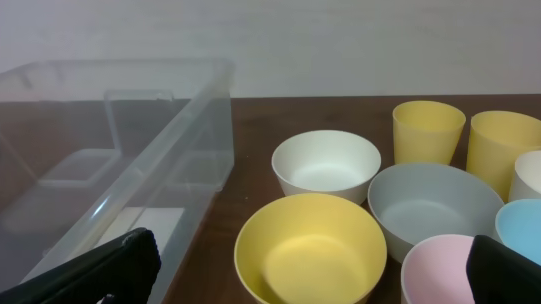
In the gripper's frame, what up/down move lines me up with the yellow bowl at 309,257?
Shift 5.8 in down.
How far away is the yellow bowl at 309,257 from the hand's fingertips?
Something like 8.4 in.
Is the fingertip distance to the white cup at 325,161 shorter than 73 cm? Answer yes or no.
yes
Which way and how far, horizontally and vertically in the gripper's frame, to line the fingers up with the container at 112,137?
It's 10.8 in left and 4.4 in down in the gripper's frame.
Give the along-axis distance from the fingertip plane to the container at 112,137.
Close to 13.2 in.
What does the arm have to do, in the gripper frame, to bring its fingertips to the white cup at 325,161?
Measured from the fingertips in the gripper's frame, the white cup at 325,161 lies 0.8 in right, 4.8 in down and 11.4 in forward.
